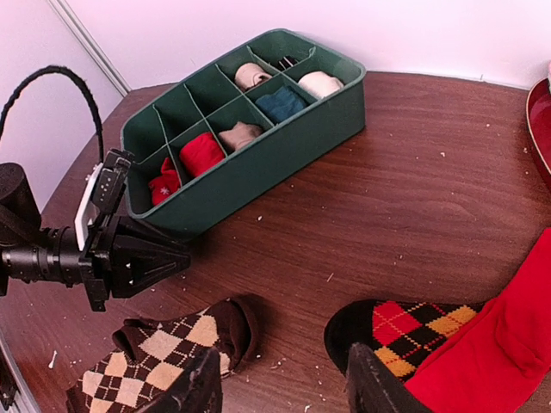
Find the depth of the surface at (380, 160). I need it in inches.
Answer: 12.7 in
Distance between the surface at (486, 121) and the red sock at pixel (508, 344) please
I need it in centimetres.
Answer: 27.3 cm
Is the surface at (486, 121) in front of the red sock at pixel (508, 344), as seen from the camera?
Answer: no
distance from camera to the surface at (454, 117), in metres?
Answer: 0.322 m
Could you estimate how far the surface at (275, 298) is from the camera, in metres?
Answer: 0.275 m
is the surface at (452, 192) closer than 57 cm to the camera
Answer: yes
